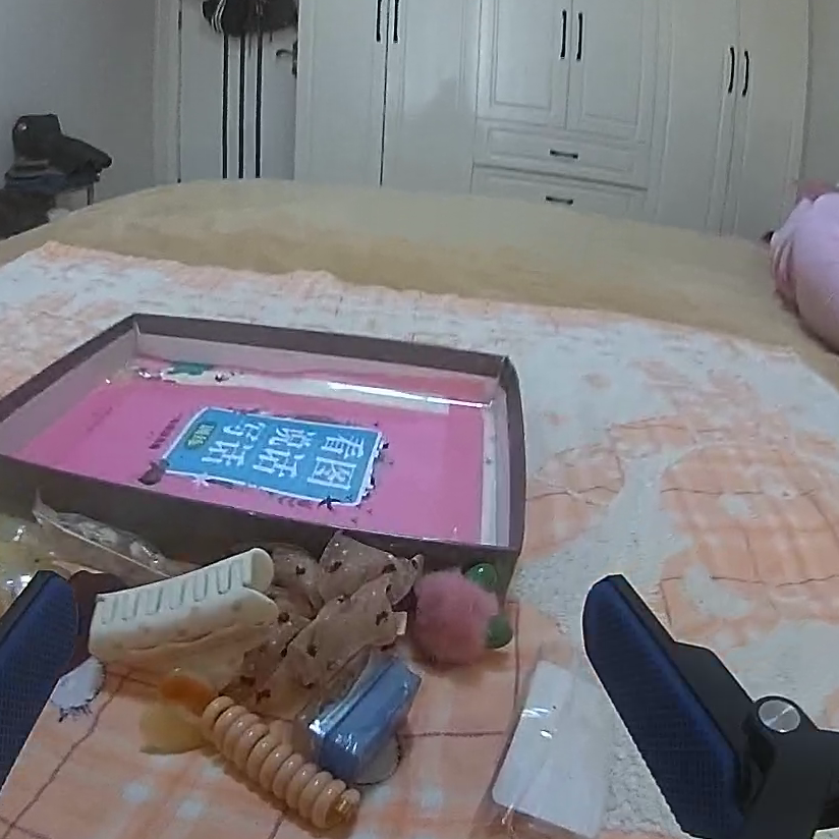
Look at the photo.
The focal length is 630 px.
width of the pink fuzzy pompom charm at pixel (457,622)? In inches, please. 1.5 inches
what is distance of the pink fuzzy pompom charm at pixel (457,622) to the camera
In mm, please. 230 millimeters, roughly.
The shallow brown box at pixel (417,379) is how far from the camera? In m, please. 0.458 meters from the camera.
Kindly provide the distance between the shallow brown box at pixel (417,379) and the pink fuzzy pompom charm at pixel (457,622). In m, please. approx 0.252 meters
